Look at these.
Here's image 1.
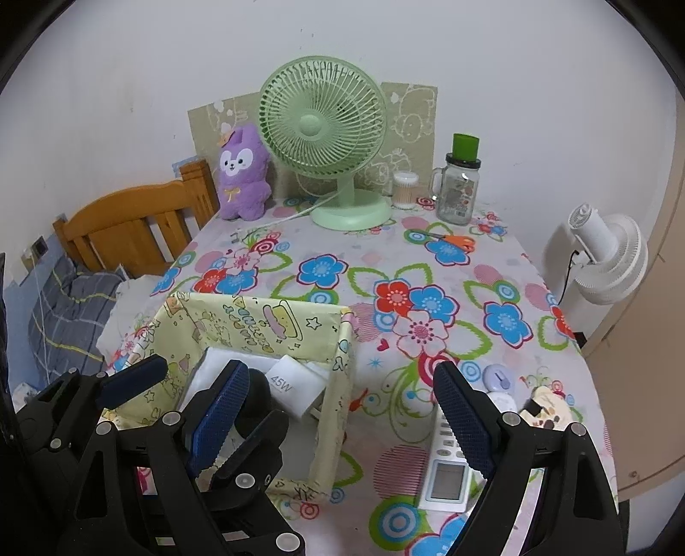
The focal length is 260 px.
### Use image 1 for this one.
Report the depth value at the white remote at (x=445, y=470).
It's about 17.8 cm away.

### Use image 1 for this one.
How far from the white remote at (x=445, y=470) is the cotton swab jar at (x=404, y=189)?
~51.5 cm

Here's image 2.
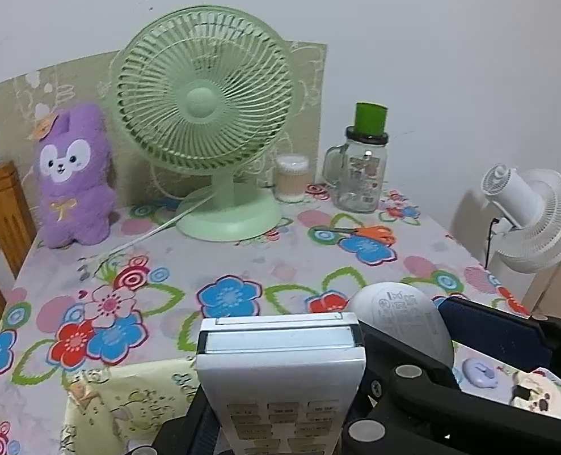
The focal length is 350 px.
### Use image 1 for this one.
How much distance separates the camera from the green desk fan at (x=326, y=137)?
34.0 cm.

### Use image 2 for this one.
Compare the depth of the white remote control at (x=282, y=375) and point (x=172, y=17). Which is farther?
That would be point (x=172, y=17).

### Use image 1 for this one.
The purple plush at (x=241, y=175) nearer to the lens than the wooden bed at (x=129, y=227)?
Yes

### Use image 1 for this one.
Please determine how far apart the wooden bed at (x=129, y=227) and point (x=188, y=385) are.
Somewhere around 74.0 cm.

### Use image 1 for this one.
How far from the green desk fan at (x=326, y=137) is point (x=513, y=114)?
Estimated: 48.3 cm.

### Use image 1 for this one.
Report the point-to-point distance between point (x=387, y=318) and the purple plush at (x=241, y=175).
That's roughly 42.8 cm.

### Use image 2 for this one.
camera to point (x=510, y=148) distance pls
Somewhere near 82.0 cm.

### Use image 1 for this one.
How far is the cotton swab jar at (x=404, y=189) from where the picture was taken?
Looks like 52.5 cm.

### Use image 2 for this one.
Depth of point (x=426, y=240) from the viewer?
Roughly 53.7 cm.

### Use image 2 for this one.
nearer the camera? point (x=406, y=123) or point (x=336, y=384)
Point (x=336, y=384), it seems.

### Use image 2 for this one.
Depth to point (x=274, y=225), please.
It's about 54.4 cm away.

